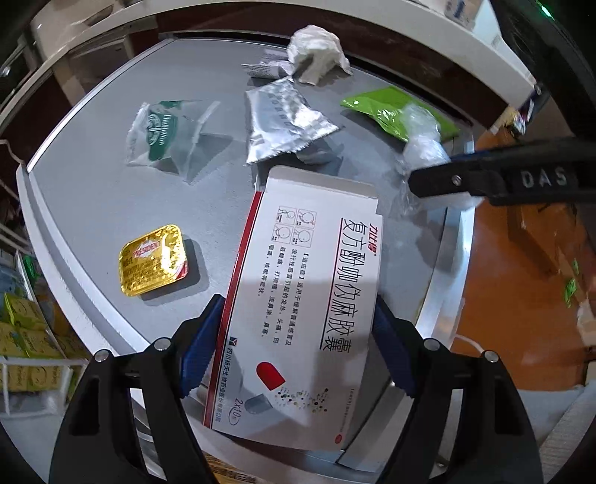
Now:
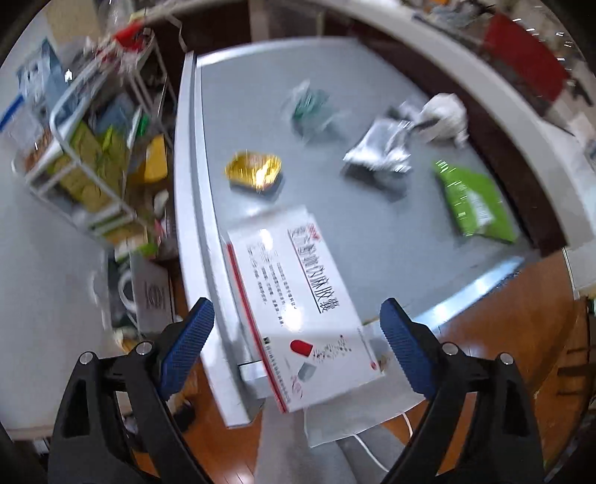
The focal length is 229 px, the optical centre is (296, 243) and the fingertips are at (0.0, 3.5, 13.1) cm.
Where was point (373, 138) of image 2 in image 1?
[264, 116]
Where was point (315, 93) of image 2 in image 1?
[161, 110]
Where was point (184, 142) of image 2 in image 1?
[52, 273]
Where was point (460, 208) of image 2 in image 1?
[401, 132]
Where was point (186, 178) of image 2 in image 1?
[78, 314]
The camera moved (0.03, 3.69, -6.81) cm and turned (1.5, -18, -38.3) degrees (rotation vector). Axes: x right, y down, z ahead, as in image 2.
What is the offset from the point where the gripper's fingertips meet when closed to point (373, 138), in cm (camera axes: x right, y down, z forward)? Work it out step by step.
In image 1: (264, 116)
Lens distortion: too large to triangulate
Estimated depth: about 20.1 cm
Right of the camera: about 7.7 cm
Down from the camera: about -10.4 cm
From the fingertips = (right, down, depth) - fingertips = (7.7, -10.4, 20.1) - (0.0, 3.5, 13.1) = (7.7, -13.9, 7.0) cm
Would the fingertips close on that exact spot? no
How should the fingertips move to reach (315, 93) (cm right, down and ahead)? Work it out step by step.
In image 1: (161, 110)
Lens distortion: too large to triangulate
Estimated depth: about 20.1 cm
Right of the camera: about 2.0 cm
Down from the camera: about -15.6 cm
From the fingertips = (right, down, depth) - fingertips = (2.0, -15.6, 20.1) - (0.0, 3.5, 13.1) = (2.0, -19.1, 7.0) cm
Would the fingertips close on that exact spot? no
